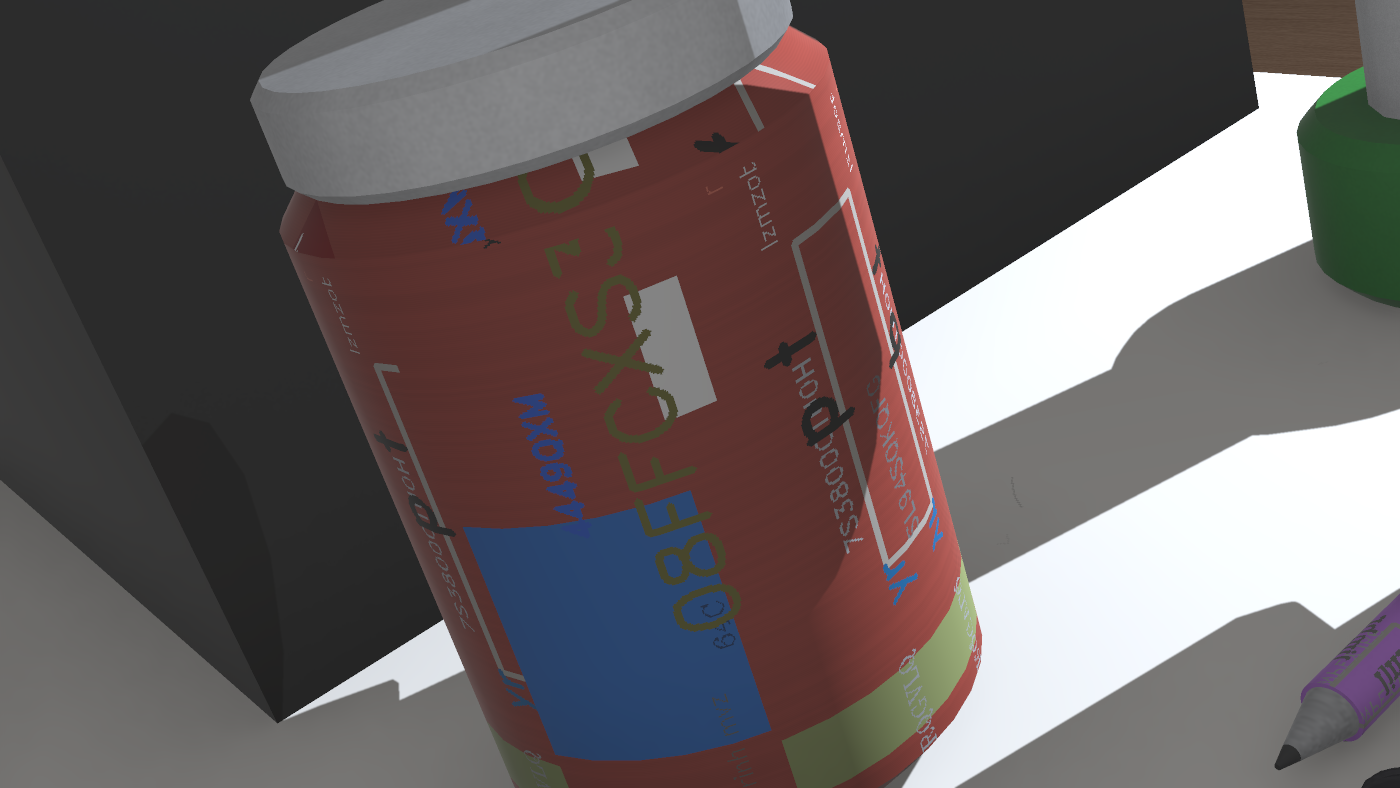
**Question:** Please compute the straight-line distance between pixel (1203, 469) and the jar at (632, 382).
1. 5 inches 2. 3 inches
**Answer:** 1. 5 inches

**Question:** Pixel (347, 418) — depth?
1. 12 inches 2. 7 inches
**Answer:** 1. 12 inches

**Question:** From the camera's point of view, is pixel (694, 328) more than 20 inches away?
1. No 2. Yes
**Answer:** 1. No

**Question:** the depth at the jar at (632, 382)?
1. 8 inches 2. 6 inches
**Answer:** 1. 8 inches

